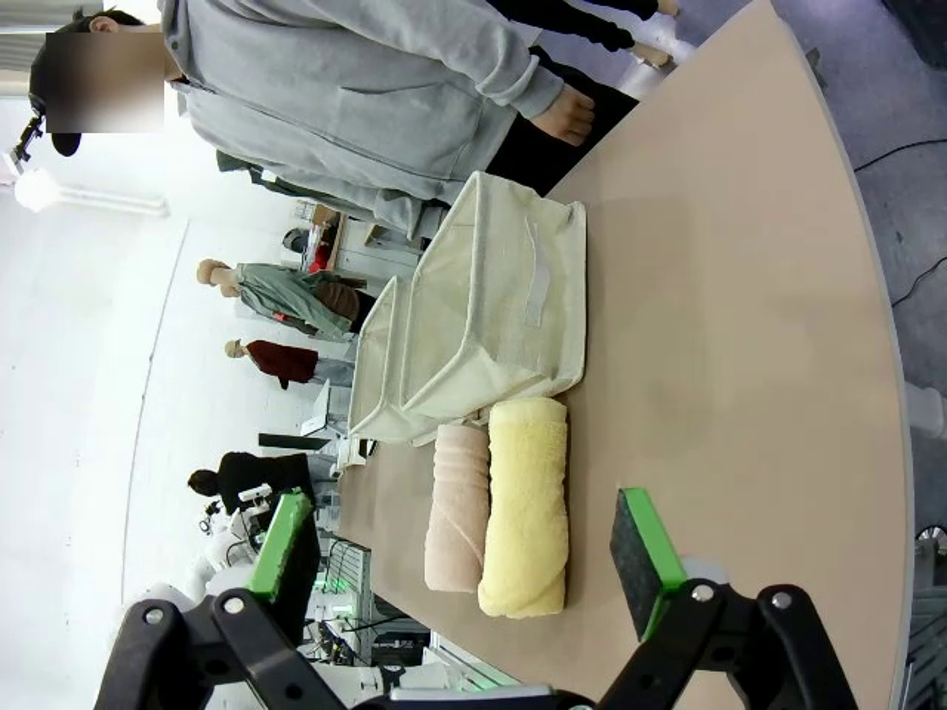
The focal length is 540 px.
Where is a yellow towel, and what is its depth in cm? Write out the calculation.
Position in the image: (527, 528)
Opposite edges: (519, 618), (534, 399)
Apparent size = sqrt((534 - 519)**2 + (618 - 399)**2) = 220 px
Real size ~ 21.0 cm
Depth = focal length * real size / apparent size = 540 * 21.0 / 220 = 51.5 cm
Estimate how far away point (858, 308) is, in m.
0.260
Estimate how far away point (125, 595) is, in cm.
357.7
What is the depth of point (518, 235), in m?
0.544
